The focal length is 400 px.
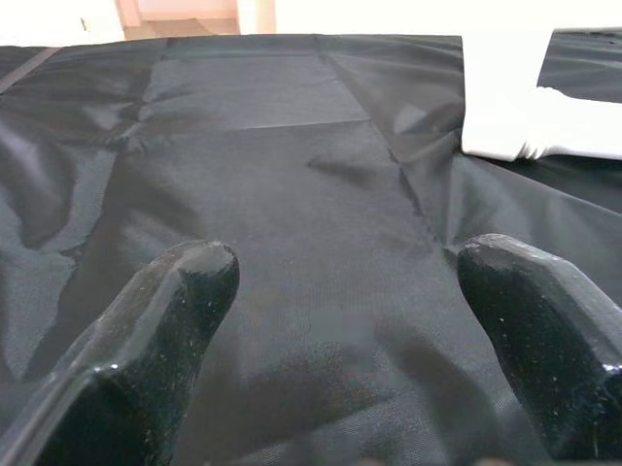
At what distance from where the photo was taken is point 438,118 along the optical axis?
0.35 meters

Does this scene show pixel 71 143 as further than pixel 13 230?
Yes

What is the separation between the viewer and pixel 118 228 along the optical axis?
0.23 meters

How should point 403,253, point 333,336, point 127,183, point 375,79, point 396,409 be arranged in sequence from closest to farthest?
point 396,409
point 333,336
point 403,253
point 127,183
point 375,79

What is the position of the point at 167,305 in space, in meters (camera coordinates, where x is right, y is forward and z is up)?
(-0.026, 0.068, -0.012)

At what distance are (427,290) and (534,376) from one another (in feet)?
0.38

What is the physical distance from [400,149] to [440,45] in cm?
31.3

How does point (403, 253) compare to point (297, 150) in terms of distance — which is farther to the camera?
point (297, 150)

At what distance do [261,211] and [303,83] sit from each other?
0.23 meters

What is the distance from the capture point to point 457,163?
29.2 cm

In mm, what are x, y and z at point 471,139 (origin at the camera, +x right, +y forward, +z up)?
(116, 293, 73)

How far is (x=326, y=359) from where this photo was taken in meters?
0.16

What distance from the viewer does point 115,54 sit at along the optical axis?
487mm

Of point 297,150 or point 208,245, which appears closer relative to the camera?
point 208,245

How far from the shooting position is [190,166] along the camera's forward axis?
28.5 centimetres

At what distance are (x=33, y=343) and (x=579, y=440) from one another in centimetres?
19.9

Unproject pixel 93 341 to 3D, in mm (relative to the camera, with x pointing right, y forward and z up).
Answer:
(-34, 61, -16)

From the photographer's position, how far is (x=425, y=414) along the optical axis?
13.8 cm

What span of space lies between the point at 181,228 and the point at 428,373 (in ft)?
0.52

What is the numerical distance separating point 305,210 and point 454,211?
9.1cm

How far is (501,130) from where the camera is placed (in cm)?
28.3

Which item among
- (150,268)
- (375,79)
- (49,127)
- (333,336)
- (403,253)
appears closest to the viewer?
(150,268)

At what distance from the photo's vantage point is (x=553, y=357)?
6.8 centimetres
